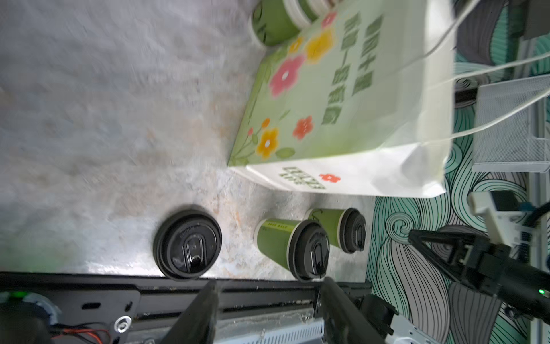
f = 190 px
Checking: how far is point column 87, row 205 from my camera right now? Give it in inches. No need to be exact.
approx. 8 inches
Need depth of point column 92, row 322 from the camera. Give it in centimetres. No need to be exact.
approx. 20 centimetres
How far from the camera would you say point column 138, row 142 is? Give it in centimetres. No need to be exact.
approx. 24 centimetres
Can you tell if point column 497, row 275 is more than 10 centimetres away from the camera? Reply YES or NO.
YES
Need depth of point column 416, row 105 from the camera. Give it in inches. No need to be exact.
approx. 5 inches
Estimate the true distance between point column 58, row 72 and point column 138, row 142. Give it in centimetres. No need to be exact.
approx. 9 centimetres
